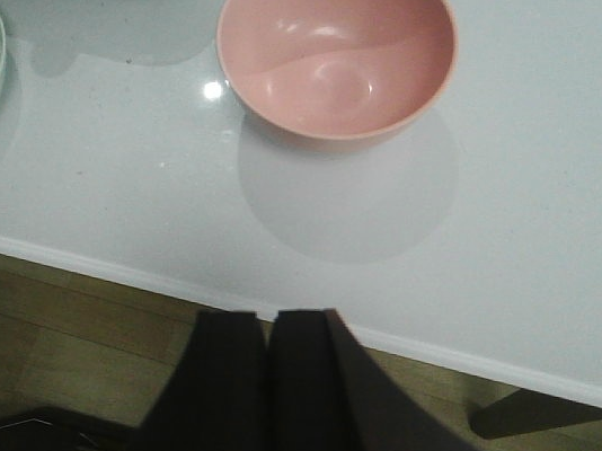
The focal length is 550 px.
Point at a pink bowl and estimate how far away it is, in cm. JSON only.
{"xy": [336, 42], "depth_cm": 36.8}
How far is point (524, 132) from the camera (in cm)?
35.3
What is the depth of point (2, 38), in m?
0.361
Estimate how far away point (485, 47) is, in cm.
37.8
